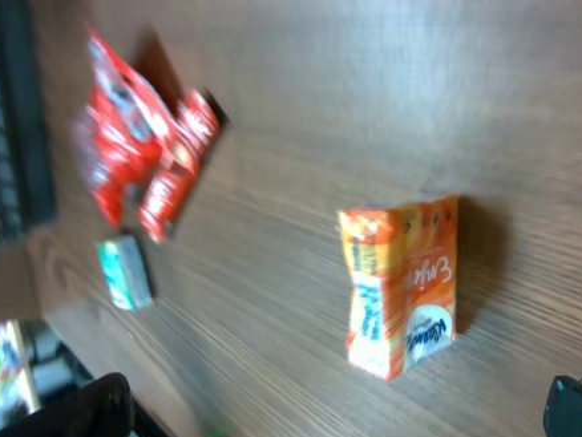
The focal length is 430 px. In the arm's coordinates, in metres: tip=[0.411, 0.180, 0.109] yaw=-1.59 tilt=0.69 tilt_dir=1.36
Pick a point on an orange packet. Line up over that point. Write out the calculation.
Orange packet: at (400, 239)
Where the gripper would land: (519, 254)
Gap right in the picture: about -0.033 m
Gap up in the picture: about 0.010 m
Picture right, in the arm's axes = (cos(yaw), sin(yaw)) = (cos(-1.59), sin(-1.59)) = (-0.019, -1.000)
Picture up, in the arm's axes = (-sin(yaw), cos(yaw)) = (1.000, -0.019)
Move = gap right * picture right + gap up * picture up = -0.033 * (-0.019, -1.000) + 0.010 * (1.000, -0.019) = (0.011, 0.033) m
New position = tip + move = (0.411, 0.180) + (0.011, 0.033) = (0.422, 0.213) m
Length of the move = sqrt(0.011^2 + 0.033^2) = 0.035 m
Already lined up (within 0.02 m)? 0.035 >= 0.02, so no
